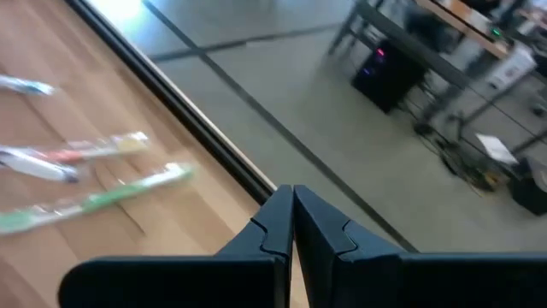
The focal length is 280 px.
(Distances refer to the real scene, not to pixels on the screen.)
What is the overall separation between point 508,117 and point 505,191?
146.8cm

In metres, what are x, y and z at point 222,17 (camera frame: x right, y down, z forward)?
(-0.439, -1.181, 2.456)

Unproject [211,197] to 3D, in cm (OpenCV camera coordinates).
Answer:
(-7.4, 5.6, 33.9)

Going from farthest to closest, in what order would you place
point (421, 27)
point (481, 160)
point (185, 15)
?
point (421, 27) → point (481, 160) → point (185, 15)

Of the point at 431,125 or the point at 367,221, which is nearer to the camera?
the point at 367,221

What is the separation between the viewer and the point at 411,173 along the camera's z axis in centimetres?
210.0

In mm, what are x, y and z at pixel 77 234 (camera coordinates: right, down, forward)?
(-183, 79, 258)

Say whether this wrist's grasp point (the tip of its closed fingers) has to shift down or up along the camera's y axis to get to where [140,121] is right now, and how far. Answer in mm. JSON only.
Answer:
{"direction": "up", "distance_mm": 57}

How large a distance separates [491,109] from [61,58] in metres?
4.23

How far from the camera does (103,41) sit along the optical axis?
0.43m

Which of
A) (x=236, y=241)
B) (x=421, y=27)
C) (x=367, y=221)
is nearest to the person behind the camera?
(x=236, y=241)

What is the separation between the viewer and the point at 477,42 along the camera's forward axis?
2.12 meters

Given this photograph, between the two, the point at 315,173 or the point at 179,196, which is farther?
the point at 315,173

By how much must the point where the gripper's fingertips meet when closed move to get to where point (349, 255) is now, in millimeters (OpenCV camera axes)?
(6, 4, -50)

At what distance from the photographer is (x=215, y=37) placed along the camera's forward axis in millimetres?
2205

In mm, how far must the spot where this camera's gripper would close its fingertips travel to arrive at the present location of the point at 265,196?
251

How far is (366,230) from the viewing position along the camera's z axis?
2.77 inches

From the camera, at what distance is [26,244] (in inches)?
9.40

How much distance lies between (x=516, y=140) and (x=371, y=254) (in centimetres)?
398.2

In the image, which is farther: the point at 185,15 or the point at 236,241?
the point at 185,15

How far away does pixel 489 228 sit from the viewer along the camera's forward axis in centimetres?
203.9

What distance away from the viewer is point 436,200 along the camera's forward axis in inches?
78.87

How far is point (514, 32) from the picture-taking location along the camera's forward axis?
2372mm

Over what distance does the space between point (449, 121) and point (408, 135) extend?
0.81 m

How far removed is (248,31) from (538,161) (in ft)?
9.57

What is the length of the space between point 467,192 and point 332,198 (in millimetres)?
1394

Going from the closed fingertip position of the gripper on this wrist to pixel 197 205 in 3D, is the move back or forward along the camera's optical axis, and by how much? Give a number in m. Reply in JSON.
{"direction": "forward", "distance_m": 0.216}
